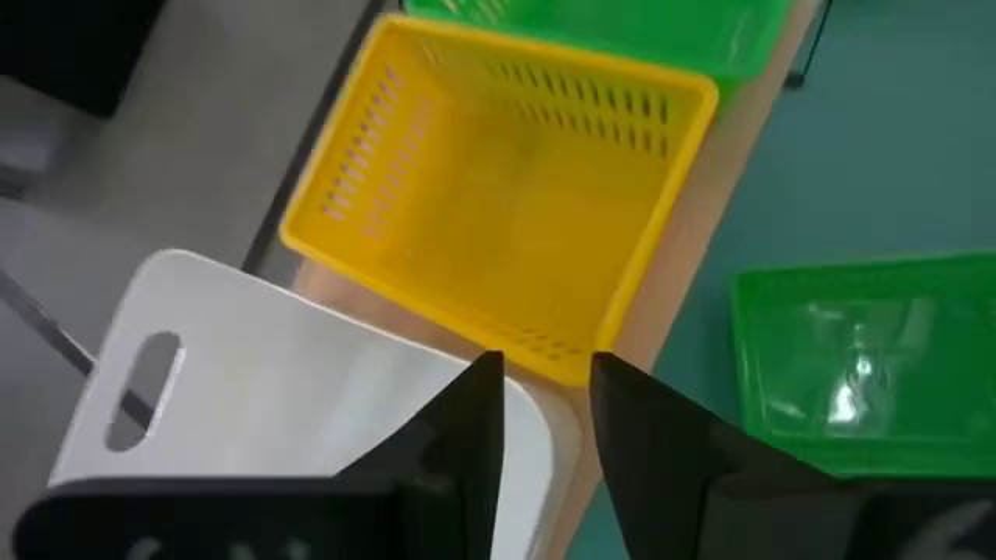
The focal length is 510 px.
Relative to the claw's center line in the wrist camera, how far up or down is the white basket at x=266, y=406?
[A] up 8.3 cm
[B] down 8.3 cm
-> [B] down 8.3 cm
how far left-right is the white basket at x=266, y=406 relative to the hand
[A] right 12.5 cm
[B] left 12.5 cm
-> [B] left 12.5 cm
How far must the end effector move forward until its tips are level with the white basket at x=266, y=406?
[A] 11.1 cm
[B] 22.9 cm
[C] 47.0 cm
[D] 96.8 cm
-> [A] 11.1 cm
